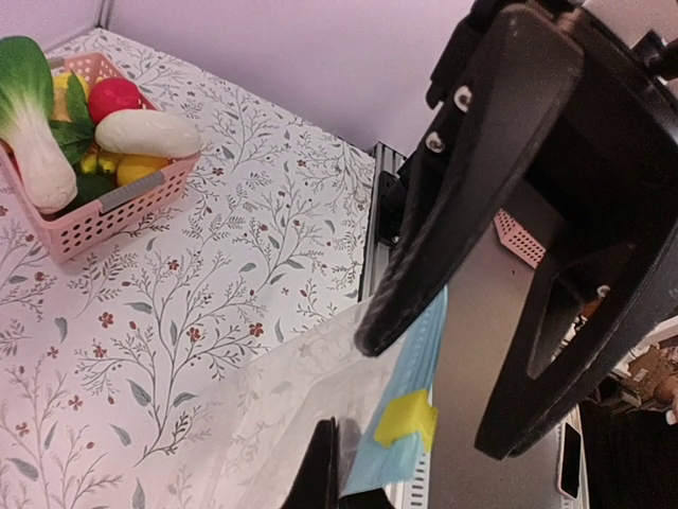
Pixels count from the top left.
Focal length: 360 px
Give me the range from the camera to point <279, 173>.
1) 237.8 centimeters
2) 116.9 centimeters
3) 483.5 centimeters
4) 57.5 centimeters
4)
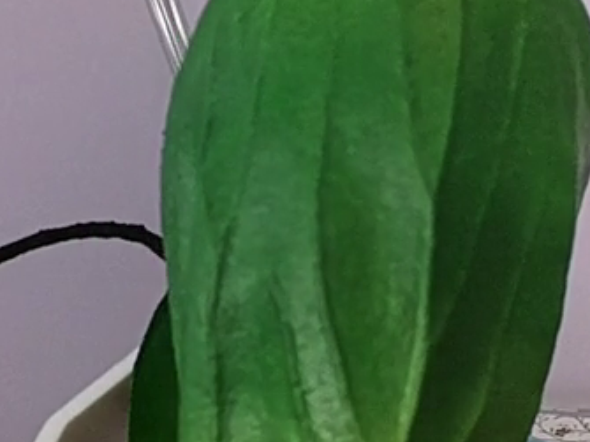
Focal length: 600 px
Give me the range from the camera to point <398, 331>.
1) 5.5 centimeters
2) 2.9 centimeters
1)
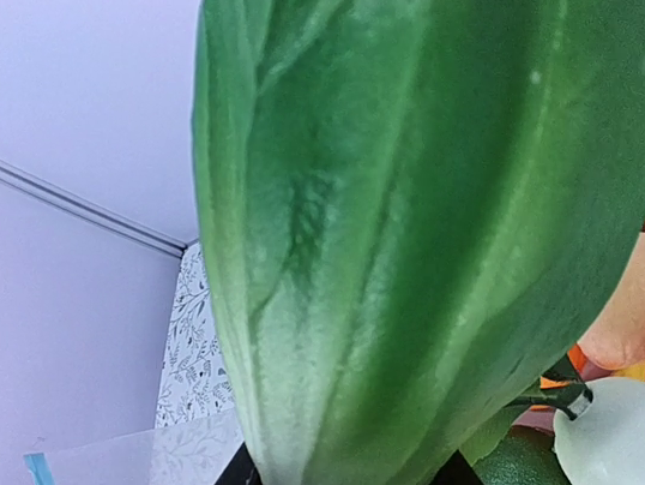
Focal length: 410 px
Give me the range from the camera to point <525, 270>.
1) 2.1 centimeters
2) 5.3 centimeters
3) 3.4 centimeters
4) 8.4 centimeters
2)
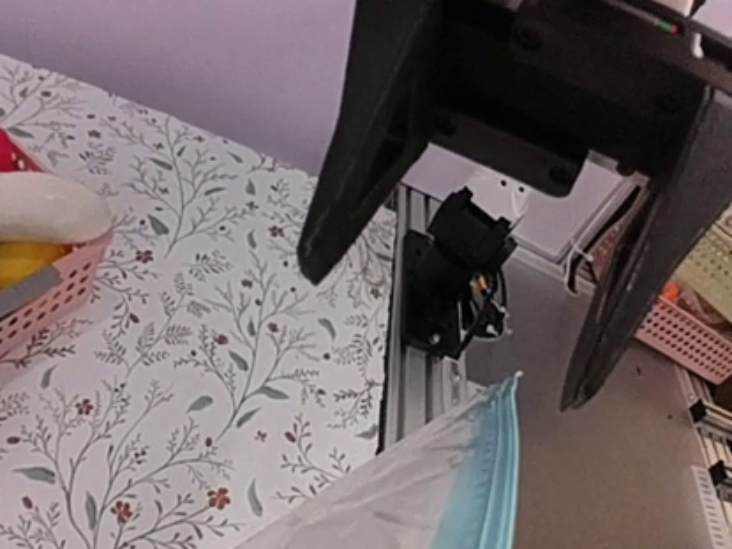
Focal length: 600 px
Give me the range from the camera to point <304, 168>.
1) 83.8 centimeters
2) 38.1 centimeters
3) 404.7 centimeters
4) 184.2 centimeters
1)
